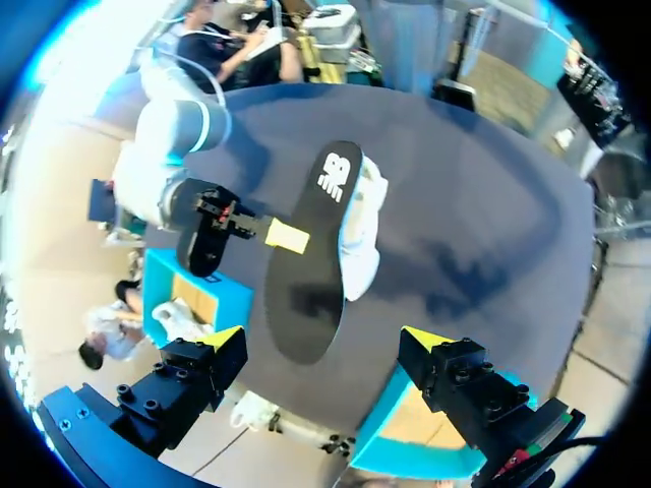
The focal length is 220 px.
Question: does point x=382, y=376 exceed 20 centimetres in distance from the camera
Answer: Yes.

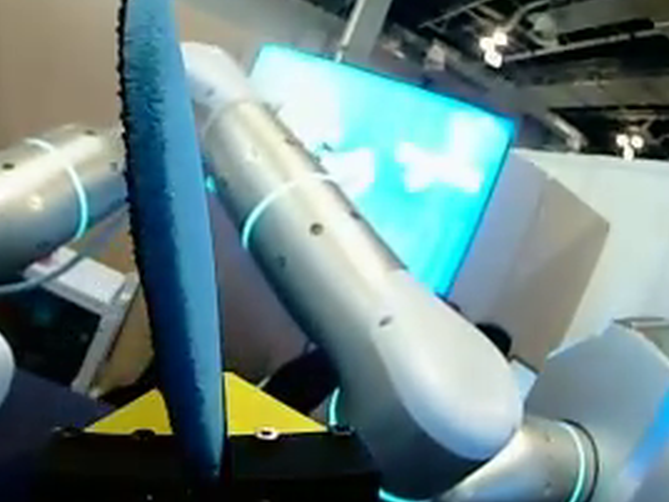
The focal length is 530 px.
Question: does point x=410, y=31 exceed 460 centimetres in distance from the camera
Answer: Yes.

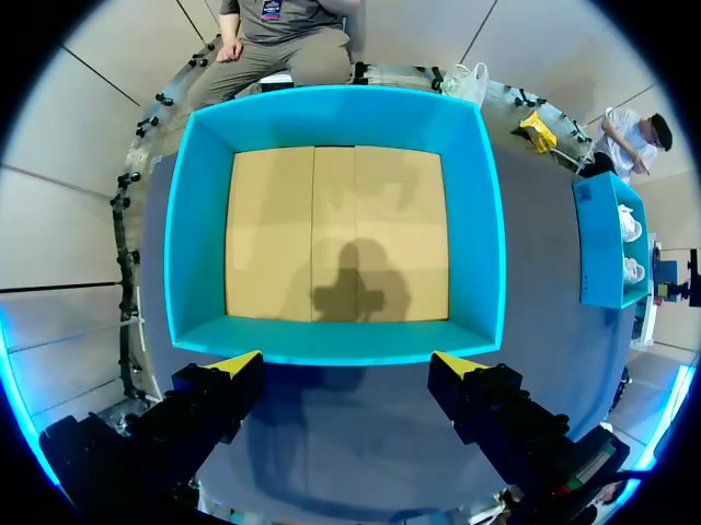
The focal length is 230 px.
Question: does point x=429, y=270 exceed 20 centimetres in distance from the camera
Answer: Yes.

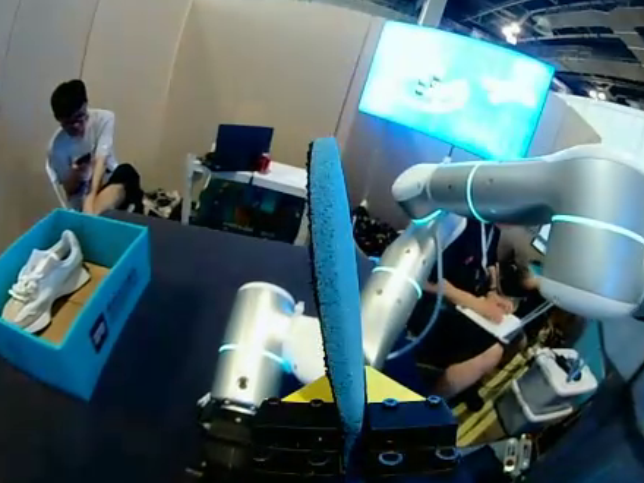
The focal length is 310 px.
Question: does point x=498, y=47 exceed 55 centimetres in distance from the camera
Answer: Yes.

